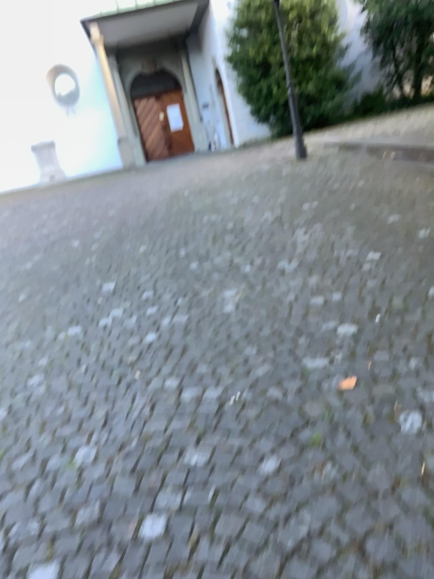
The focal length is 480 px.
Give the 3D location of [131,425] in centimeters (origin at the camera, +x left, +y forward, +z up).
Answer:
(39, 221, -65)

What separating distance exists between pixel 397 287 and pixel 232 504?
183 centimetres

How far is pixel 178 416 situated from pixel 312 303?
123 cm

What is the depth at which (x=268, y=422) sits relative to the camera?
2018mm

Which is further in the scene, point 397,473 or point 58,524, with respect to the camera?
point 58,524

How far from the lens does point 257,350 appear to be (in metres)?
2.62

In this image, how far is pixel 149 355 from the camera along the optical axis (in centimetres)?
286

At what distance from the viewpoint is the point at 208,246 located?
15.6ft

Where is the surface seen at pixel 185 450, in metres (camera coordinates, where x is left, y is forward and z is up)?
(0.12, 1.97, -0.68)

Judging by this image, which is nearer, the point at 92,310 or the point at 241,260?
the point at 92,310

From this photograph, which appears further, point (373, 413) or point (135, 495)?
point (373, 413)

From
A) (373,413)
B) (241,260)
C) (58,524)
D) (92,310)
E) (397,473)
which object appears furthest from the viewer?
(241,260)

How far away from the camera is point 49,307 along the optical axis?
404 cm

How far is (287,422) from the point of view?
1991mm

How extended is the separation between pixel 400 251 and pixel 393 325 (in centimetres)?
118

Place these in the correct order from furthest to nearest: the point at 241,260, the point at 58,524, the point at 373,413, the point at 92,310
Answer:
the point at 241,260
the point at 92,310
the point at 373,413
the point at 58,524

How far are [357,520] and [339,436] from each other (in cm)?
39

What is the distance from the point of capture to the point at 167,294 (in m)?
3.78

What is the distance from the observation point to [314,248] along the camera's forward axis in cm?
398

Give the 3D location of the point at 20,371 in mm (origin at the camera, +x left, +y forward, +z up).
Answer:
(1226, 3029, -550)

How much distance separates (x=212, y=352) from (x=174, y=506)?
1.10 m

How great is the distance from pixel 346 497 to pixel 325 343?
1.04 m

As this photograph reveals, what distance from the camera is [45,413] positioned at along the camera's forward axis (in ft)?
8.09
